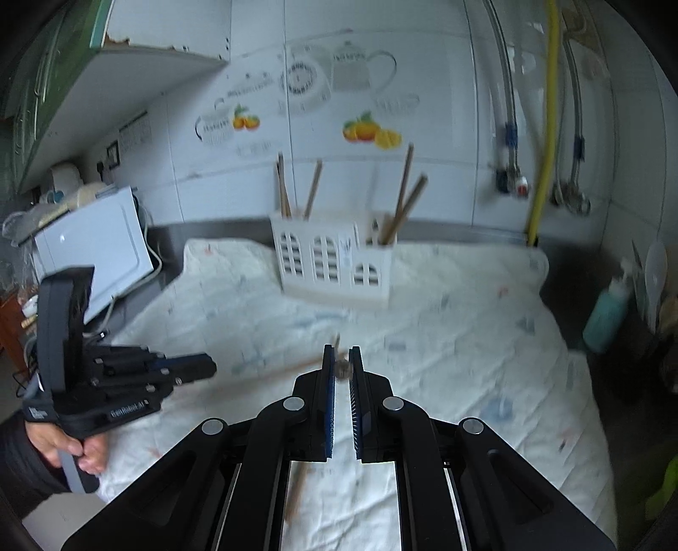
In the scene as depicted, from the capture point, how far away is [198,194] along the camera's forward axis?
1.717ft

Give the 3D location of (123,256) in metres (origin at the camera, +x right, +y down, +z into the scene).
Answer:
(-0.534, -0.080, 0.481)

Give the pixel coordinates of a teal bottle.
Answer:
(606, 313)

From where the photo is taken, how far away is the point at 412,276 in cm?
46.0

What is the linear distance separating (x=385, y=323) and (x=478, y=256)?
8.08 inches

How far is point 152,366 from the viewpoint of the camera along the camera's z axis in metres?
0.17

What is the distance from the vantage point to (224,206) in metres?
0.52

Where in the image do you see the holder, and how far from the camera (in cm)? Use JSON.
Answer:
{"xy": [334, 258], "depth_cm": 38.0}

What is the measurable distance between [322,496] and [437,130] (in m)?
0.51

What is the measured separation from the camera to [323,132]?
399 mm

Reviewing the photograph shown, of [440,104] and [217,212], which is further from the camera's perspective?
[217,212]

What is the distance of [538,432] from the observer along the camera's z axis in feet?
0.61

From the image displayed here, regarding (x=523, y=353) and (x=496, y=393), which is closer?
(x=496, y=393)

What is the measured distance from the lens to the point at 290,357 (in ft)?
1.08

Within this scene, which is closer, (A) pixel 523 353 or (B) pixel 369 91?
(A) pixel 523 353

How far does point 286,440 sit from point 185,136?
0.65m

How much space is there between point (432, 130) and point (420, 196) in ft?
0.40

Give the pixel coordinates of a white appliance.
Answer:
(93,245)

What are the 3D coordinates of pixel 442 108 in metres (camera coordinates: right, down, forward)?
(0.170, -0.294, 0.328)

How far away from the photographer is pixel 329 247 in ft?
1.23
